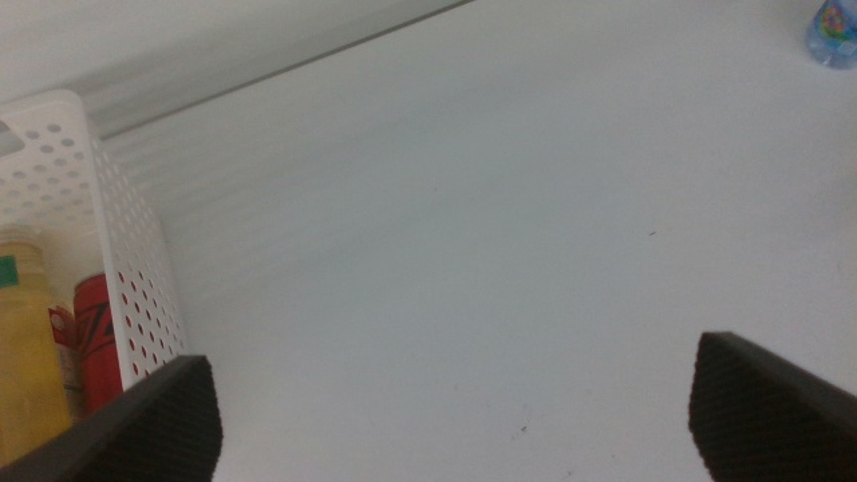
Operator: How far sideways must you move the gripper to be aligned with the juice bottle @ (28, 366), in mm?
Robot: 274 millimeters left
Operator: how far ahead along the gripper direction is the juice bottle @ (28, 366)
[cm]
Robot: 25.5 centimeters
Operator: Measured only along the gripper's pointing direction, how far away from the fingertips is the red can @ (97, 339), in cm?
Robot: 26.2 centimeters
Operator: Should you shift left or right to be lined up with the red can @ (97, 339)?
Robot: left
